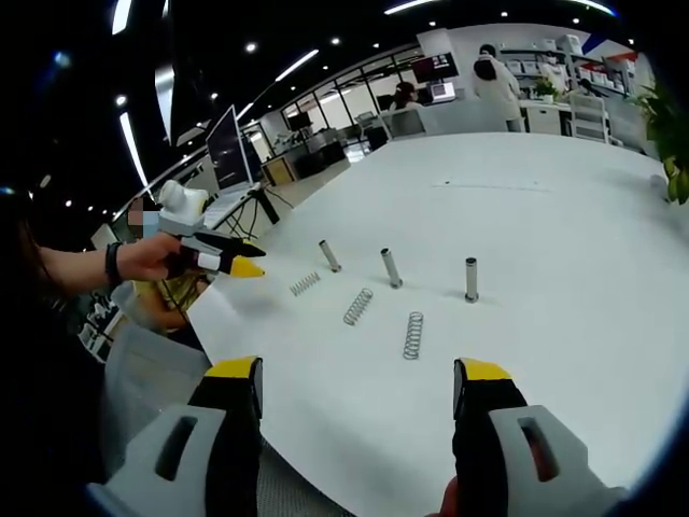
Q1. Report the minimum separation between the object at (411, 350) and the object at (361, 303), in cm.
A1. about 6.5 centimetres

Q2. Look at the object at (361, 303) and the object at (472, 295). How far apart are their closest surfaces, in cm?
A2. about 12.5 centimetres

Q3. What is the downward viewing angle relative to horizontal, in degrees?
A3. about 33°

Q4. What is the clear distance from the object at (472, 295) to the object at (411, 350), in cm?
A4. about 5.5 centimetres

